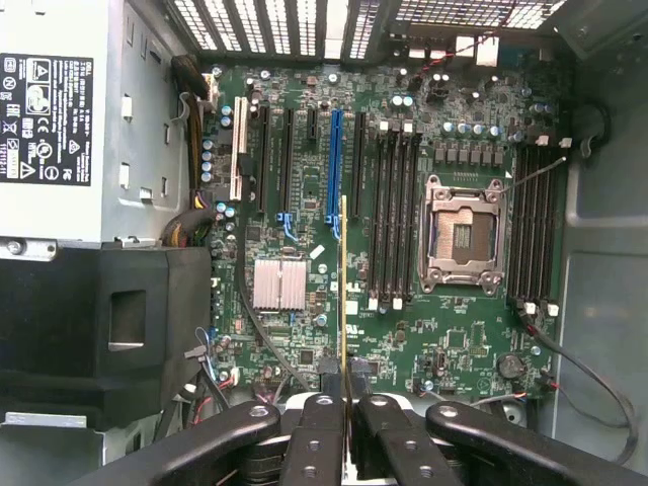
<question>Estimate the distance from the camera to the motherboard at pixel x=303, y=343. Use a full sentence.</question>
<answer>The distance from the camera to the motherboard at pixel x=303, y=343 comes out to 35.2 cm.</answer>
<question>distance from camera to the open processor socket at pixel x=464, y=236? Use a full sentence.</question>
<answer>The picture puts the open processor socket at pixel x=464, y=236 at a depth of 34.8 cm.</answer>
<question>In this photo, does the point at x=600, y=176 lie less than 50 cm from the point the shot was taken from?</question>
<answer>yes</answer>
